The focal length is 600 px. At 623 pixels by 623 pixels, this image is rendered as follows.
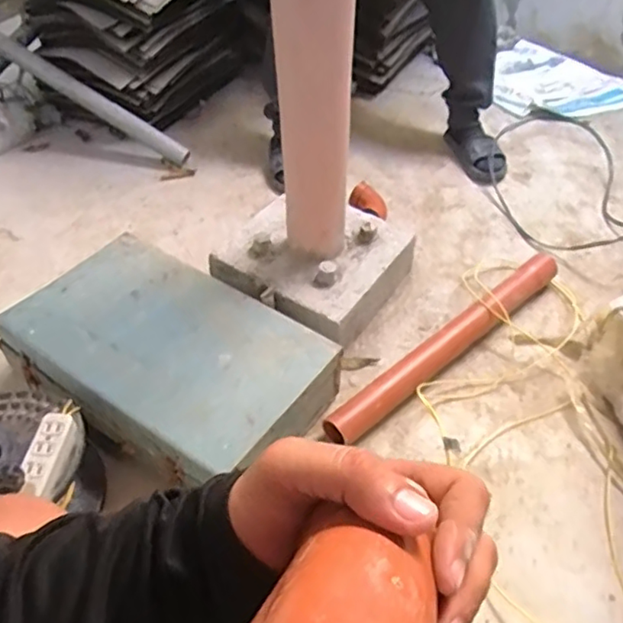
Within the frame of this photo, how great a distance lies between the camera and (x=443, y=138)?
164.1 cm

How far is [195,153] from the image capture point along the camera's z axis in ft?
5.29

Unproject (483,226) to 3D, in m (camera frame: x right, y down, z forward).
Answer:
(0.395, -0.195, 1.383)

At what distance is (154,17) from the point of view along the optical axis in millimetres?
1390

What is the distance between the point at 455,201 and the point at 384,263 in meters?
0.40

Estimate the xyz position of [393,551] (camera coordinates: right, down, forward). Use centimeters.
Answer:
(2.8, 8.3, 20.6)

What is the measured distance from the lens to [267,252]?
114.7 cm

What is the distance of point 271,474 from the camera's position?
0.24m

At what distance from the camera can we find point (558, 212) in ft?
4.69

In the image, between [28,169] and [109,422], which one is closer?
[109,422]

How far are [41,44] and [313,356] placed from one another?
3.749 feet

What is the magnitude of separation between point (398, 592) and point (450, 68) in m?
1.52

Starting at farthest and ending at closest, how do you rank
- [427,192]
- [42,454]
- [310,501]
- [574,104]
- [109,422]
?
[574,104], [427,192], [109,422], [42,454], [310,501]

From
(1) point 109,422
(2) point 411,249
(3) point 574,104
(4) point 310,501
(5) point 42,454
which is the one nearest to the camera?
(4) point 310,501

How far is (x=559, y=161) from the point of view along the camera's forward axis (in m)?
1.60

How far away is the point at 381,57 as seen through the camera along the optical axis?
5.764ft

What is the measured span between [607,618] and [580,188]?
40.87 inches

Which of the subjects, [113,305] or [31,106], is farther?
[31,106]

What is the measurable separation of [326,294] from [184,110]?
0.88 metres

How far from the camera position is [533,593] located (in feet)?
2.73

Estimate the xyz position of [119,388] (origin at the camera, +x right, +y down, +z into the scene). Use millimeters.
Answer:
(-291, 116, 910)

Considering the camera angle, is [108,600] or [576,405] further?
[576,405]

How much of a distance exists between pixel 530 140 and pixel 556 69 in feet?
1.41
